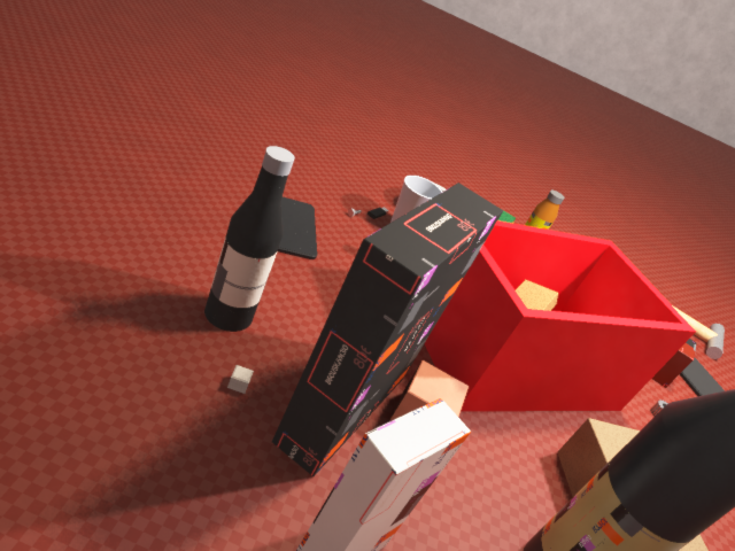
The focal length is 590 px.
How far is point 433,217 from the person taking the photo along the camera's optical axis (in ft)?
1.768

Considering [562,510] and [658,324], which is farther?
[658,324]

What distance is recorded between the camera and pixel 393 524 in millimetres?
521

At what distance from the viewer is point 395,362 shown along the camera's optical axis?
60.4 centimetres

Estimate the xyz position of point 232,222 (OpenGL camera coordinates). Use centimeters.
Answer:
(-14.7, 5.8, -64.4)

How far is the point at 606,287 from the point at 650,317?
0.297 feet

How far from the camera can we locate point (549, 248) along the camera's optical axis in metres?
0.883

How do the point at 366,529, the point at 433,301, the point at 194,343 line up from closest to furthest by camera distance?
1. the point at 366,529
2. the point at 433,301
3. the point at 194,343

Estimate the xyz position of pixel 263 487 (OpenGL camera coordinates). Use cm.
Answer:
(-10.0, -20.5, -56.9)

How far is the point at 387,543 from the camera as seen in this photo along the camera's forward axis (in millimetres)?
572

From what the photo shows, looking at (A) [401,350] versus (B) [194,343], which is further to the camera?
(B) [194,343]

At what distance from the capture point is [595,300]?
93.2 centimetres

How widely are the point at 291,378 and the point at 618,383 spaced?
0.463m

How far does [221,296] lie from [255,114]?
648 millimetres

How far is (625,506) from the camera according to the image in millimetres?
504

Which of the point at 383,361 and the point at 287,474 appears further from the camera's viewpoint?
the point at 287,474

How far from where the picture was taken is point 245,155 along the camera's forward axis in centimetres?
106.9

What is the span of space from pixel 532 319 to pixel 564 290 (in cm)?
32.5

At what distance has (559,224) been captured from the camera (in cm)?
137.1

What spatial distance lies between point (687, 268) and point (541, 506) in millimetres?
1017

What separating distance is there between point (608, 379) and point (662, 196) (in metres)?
1.279

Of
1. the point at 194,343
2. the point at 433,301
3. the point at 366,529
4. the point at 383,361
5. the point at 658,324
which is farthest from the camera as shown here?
the point at 658,324

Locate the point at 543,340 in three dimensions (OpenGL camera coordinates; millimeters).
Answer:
(210, -77, -702)
